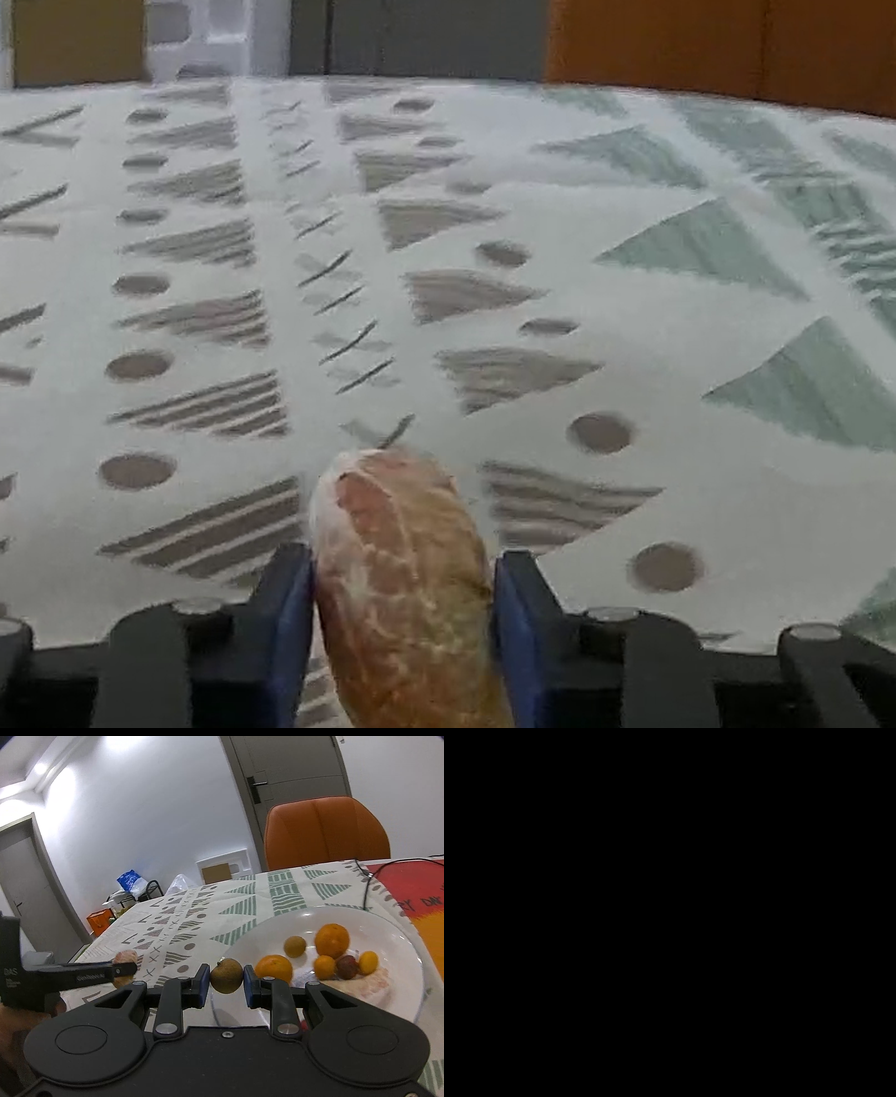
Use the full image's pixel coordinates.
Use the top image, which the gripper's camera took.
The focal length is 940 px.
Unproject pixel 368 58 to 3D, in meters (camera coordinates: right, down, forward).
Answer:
(-0.145, -0.565, 1.652)

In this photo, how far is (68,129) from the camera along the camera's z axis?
1.281 ft

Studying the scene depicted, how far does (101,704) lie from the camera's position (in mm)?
77

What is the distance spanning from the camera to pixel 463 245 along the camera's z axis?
13.08 inches

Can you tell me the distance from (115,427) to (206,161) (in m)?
0.171

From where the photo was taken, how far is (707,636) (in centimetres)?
20.9

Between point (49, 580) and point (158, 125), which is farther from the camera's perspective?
point (158, 125)

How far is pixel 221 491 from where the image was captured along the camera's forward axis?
0.722ft

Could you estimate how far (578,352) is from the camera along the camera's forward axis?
0.943ft

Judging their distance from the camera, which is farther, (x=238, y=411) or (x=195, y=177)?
(x=195, y=177)

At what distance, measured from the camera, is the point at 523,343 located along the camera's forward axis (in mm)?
287

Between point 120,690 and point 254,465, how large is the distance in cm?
15.0

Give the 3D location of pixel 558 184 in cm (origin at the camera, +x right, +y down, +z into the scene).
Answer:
(4.6, -7.4, 38.0)

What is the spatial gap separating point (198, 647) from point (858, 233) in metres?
0.360

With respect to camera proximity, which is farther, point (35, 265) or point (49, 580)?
point (35, 265)

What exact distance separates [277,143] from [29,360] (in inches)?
6.73

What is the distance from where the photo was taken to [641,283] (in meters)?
0.325
